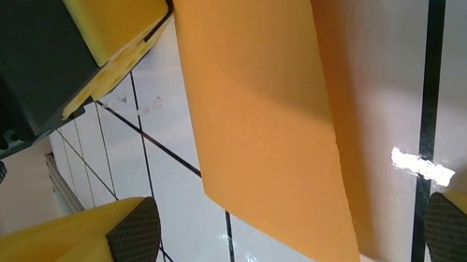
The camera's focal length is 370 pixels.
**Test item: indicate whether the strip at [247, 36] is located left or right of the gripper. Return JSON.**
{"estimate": "left"}

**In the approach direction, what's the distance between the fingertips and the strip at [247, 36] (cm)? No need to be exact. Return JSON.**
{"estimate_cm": 5}

